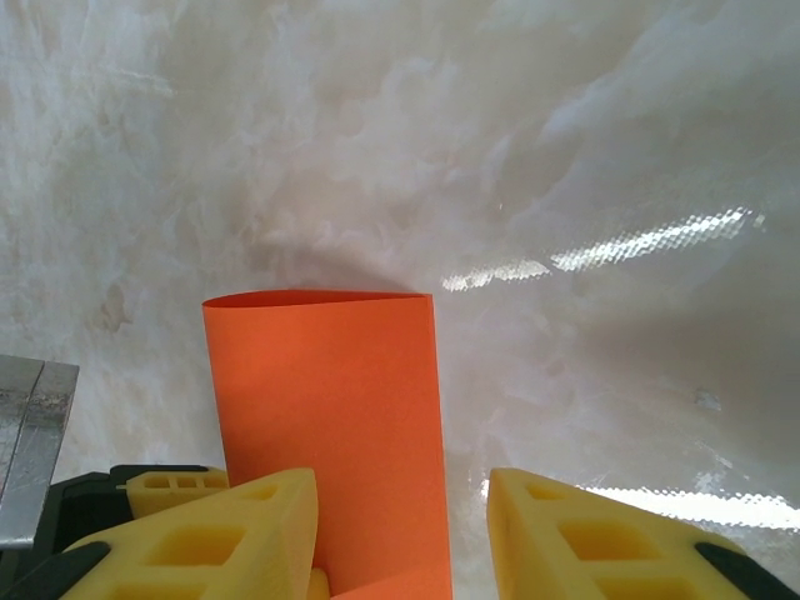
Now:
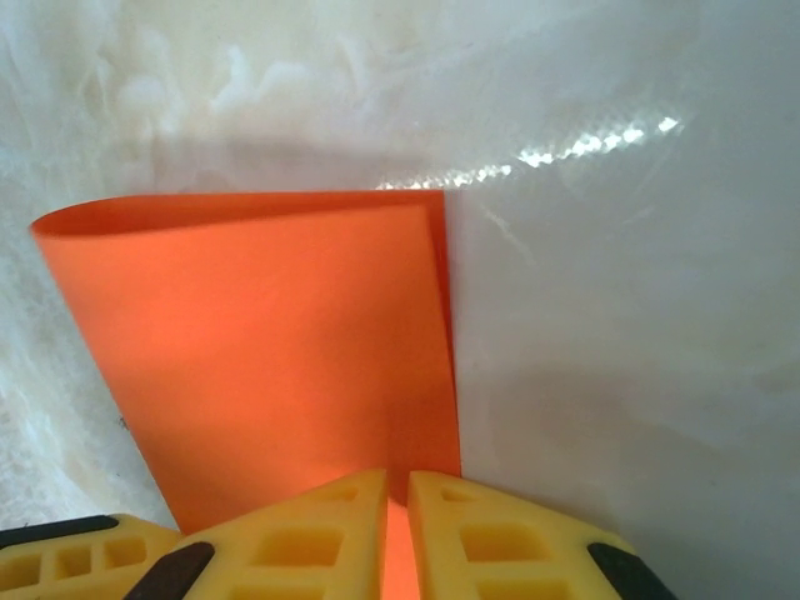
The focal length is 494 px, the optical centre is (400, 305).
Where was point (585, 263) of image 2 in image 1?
[476, 318]
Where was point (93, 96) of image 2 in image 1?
[247, 237]
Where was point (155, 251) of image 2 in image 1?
[282, 317]
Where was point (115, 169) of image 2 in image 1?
[253, 275]
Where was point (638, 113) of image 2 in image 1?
[487, 258]
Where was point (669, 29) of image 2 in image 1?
[493, 230]
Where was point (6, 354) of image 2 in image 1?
[143, 398]
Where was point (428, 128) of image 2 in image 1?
[412, 261]
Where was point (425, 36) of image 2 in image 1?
[410, 225]
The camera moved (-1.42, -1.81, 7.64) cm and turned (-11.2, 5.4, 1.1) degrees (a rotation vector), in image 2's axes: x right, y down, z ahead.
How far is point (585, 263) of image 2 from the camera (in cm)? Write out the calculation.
In image 1: (476, 318)
Lens distortion: small
With the camera's turn undone = (476, 318) rotated by (11.2, -5.4, -1.1) degrees = (429, 220)
Parallax in x = 429 - 585 = -156 px
Pixels from centre = 429 - 400 = 29 px
Depth = (focal length × move right - pixels from centre × move ahead) / parallax = (494 × (-1.42) - 29 × 7.64) / (-156) = (-701.48 - 221.56) / (-156) = -923.04 / (-156) = 5.9 cm
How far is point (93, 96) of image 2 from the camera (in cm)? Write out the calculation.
In image 1: (247, 237)
Lens distortion: small
With the camera's turn undone = (247, 237) rotated by (11.2, -5.4, -1.1) degrees = (183, 134)
Parallax in x = 183 - 93 = 90 px
Pixels from centre = 183 - 400 = -217 px
Depth = (focal length × move right - pixels from centre × move ahead) / parallax = (494 × (-1.42) - (-217) × 7.64) / 90 = (-701.48 - (-1657.88)) / 90 = 956.4 / 90 = 10.6 cm
